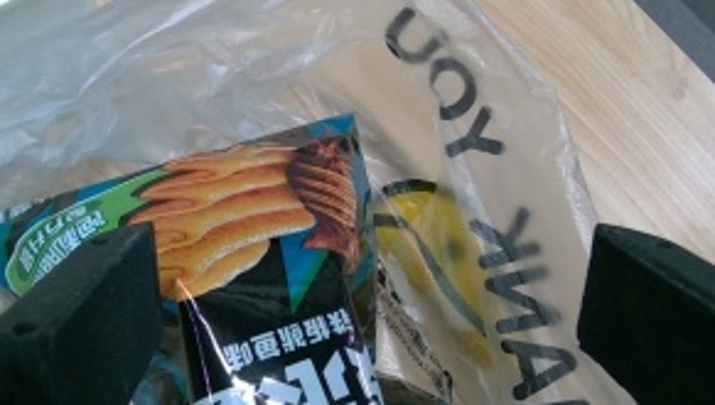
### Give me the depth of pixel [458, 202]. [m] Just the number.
0.243

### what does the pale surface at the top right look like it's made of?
It looks like light wood or a wood-effect laminate.

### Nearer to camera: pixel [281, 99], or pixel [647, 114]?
pixel [281, 99]

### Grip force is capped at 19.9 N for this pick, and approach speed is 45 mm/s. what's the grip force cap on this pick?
19.9 N

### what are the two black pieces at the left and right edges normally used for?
gripping and holding objects

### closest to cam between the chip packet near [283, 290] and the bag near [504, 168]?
chip packet

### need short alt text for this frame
A dark snack packet and a see-through bag with black lettering, seen between two black gripper jaws.

